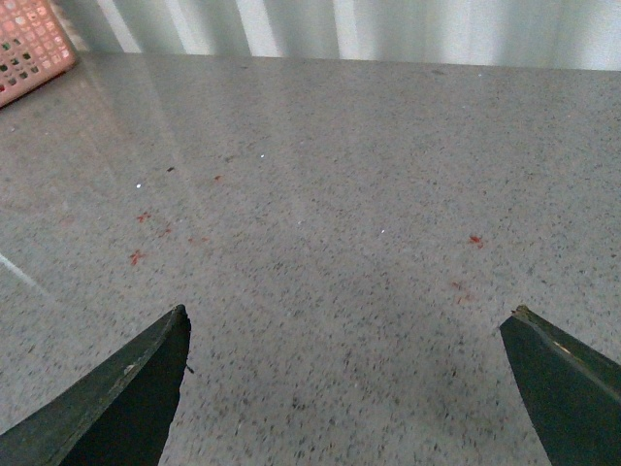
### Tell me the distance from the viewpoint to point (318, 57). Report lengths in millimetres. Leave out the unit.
577

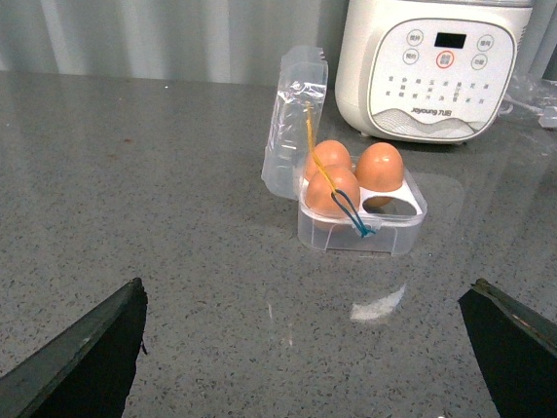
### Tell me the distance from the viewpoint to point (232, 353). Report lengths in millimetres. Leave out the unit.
225

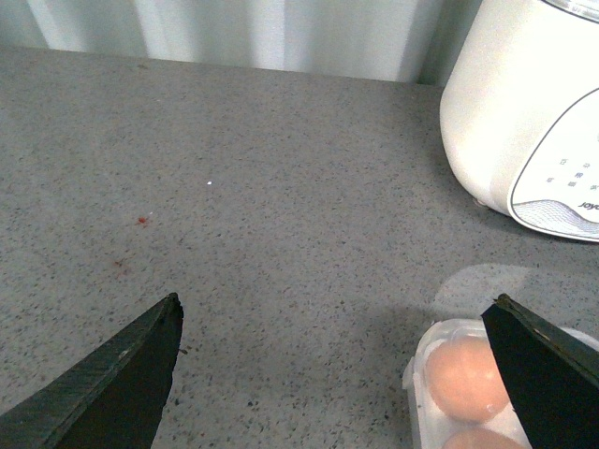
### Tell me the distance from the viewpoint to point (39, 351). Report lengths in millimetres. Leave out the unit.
235

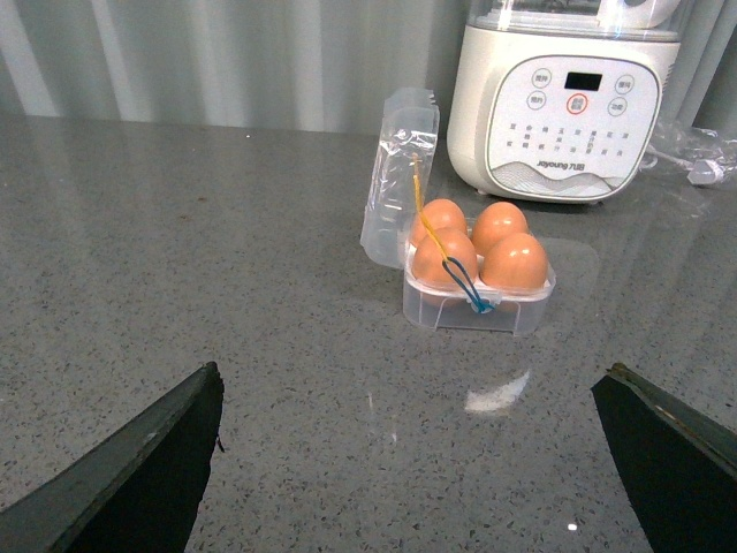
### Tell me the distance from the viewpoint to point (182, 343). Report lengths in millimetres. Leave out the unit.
289

